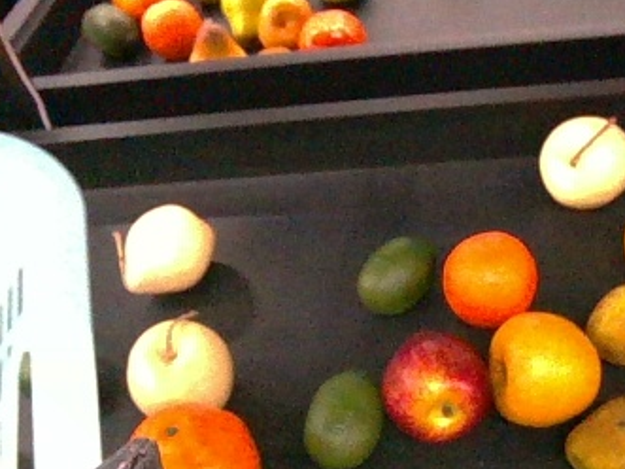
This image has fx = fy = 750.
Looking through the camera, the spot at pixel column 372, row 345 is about 66.8 centimeters away.
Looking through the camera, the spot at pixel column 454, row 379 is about 54.6 centimeters away.
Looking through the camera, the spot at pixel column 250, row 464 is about 53.9 centimeters away.
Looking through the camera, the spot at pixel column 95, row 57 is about 115.9 centimeters away.
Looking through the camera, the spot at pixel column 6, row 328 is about 34.4 centimeters away.
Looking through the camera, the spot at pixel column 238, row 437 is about 54.2 centimeters away.
